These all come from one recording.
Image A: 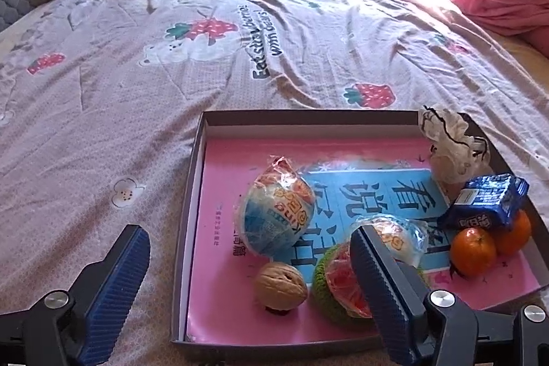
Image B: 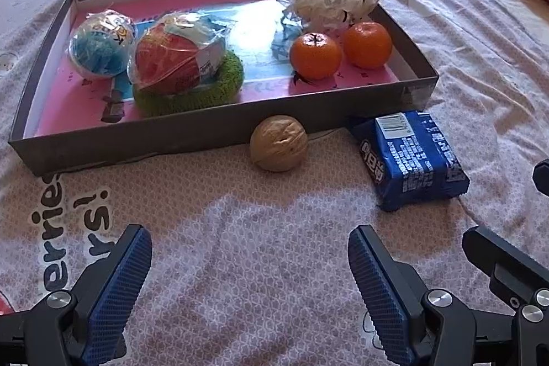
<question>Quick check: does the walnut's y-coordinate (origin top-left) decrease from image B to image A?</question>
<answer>no</answer>
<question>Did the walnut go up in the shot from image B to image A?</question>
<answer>no</answer>
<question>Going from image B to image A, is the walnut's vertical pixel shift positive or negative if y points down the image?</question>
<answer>positive</answer>
